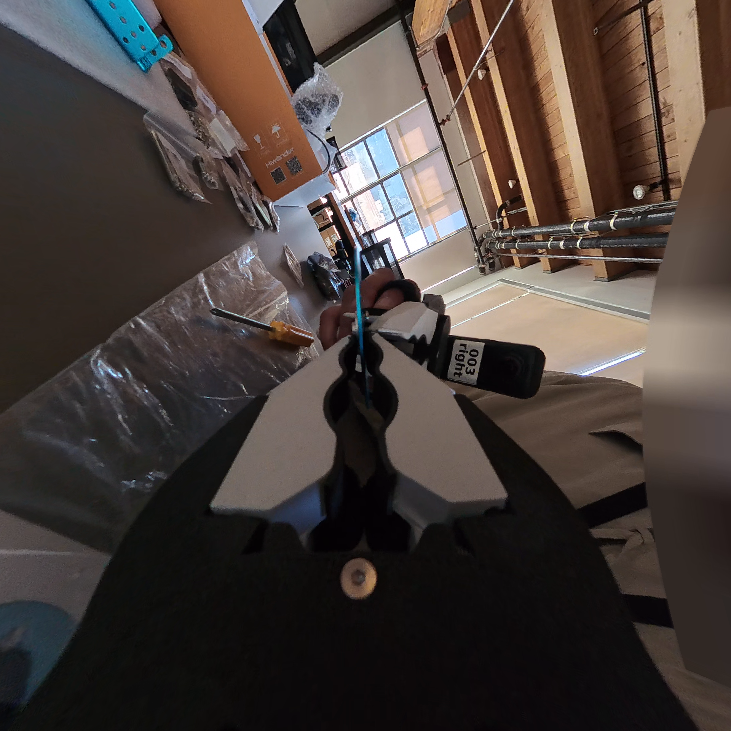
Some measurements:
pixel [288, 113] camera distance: 374 millimeters
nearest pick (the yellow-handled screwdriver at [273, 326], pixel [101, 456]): pixel [101, 456]
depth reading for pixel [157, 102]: 233 millimeters
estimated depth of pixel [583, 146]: 3097 millimeters
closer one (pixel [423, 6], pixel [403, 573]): pixel [403, 573]
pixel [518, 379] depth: 253 millimeters
